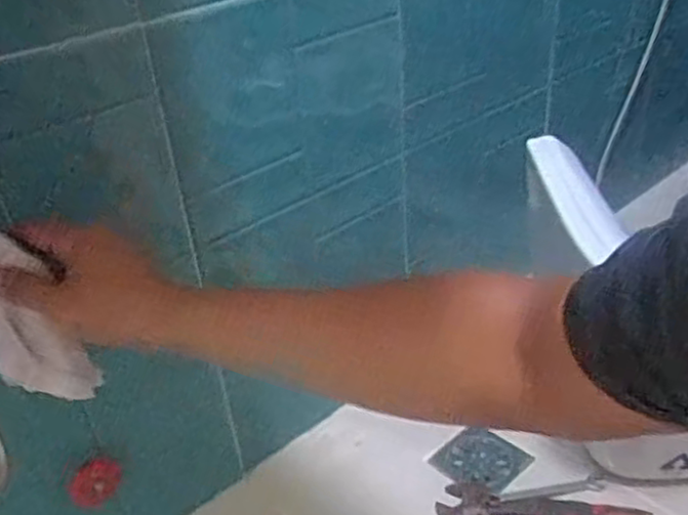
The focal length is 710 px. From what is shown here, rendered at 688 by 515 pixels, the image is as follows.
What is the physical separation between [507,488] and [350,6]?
1.961 ft

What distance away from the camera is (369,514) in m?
0.832

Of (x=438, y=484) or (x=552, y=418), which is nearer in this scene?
(x=552, y=418)

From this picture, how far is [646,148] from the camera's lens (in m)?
1.562

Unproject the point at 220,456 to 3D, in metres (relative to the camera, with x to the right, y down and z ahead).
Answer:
(-0.149, 0.241, 0.846)

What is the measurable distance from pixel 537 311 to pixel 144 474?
1.741 ft

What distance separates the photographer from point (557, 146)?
855mm

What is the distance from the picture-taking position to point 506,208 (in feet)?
3.402

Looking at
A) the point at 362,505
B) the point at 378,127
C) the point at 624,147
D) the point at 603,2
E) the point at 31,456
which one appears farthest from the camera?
the point at 624,147

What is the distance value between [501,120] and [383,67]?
0.675 feet

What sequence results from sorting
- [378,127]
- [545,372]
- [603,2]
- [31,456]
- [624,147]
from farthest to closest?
[624,147], [603,2], [378,127], [31,456], [545,372]

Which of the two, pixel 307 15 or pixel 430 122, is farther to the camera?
pixel 430 122

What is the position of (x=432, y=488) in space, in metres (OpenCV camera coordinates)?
(0.107, 0.281, 0.850)

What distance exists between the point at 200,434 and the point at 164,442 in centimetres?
4.4

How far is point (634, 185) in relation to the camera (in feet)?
5.253

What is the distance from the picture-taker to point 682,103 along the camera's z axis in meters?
1.507

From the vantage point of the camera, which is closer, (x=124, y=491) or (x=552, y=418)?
(x=552, y=418)

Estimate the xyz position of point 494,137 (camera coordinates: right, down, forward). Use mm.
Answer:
(212, -168, 1006)

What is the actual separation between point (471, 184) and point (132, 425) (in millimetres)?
564

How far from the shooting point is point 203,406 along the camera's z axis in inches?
32.64

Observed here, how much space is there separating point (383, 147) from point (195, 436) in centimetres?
44.8

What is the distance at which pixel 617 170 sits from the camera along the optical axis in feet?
5.224

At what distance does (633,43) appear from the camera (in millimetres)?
1324
